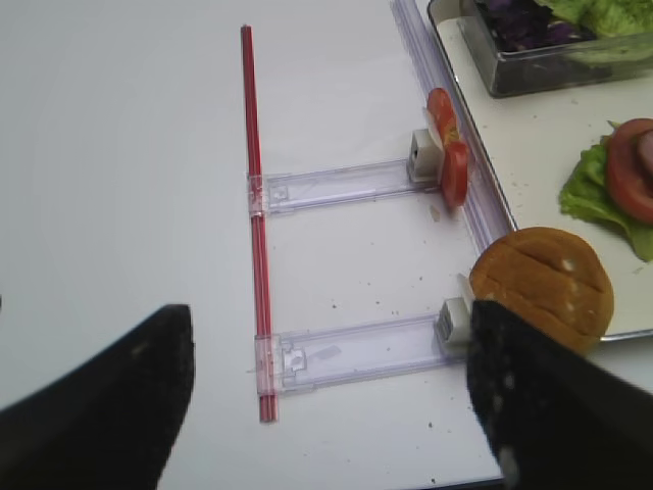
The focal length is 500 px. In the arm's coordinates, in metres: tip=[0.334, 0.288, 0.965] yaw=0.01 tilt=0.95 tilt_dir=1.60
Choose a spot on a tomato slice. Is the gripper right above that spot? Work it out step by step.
Tomato slice: at (629, 181)
Going straight down, the gripper lands at: (338, 463)
Gap right in the picture: about 0.204 m
Gap up in the picture: about 0.168 m
Picture right, in the arm's axes = (cos(yaw), sin(yaw)) = (cos(0.01), sin(0.01)) = (1.000, 0.010)
Picture up, in the arm's axes = (-sin(yaw), cos(yaw)) = (-0.010, 1.000)
Move = gap right * picture right + gap up * picture up = 0.204 * (1.000, 0.010) + 0.168 * (-0.010, 1.000) = (0.202, 0.170) m
New position = tip + move = (0.334, 0.288) + (0.202, 0.170) = (0.536, 0.458) m
Distance to move = sqrt(0.202^2 + 0.170^2) = 0.264 m
Lined up (within 0.02 m)? 0.264 >= 0.02, so no
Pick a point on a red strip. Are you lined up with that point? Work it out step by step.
Red strip: at (259, 249)
Going straight down, the gripper lands at: (338, 463)
Gap right in the picture: about -0.057 m
Gap up in the picture: about 0.148 m
Picture right, in the arm's axes = (cos(yaw), sin(yaw)) = (cos(0.01), sin(0.01)) = (1.000, 0.010)
Picture up, in the arm's axes = (-sin(yaw), cos(yaw)) = (-0.010, 1.000)
Move = gap right * picture right + gap up * picture up = -0.057 * (1.000, 0.010) + 0.148 * (-0.010, 1.000) = (-0.058, 0.147) m
New position = tip + move = (0.334, 0.288) + (-0.058, 0.147) = (0.276, 0.435) m
Distance to move = sqrt((-0.058)^2 + 0.147^2) = 0.158 m
Lined up (within 0.02 m)? 0.158 >= 0.02, so no
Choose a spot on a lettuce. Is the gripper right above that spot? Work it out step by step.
Lettuce: at (584, 198)
Going straight down, the gripper lands at: (338, 463)
Gap right in the picture: about 0.185 m
Gap up in the picture: about 0.173 m
Picture right, in the arm's axes = (cos(yaw), sin(yaw)) = (cos(0.01), sin(0.01)) = (1.000, 0.010)
Picture up, in the arm's axes = (-sin(yaw), cos(yaw)) = (-0.010, 1.000)
Move = gap right * picture right + gap up * picture up = 0.185 * (1.000, 0.010) + 0.173 * (-0.010, 1.000) = (0.183, 0.175) m
New position = tip + move = (0.334, 0.288) + (0.183, 0.175) = (0.517, 0.463) m
Distance to move = sqrt(0.183^2 + 0.175^2) = 0.253 m
Lined up (within 0.02 m)? 0.253 >= 0.02, so no
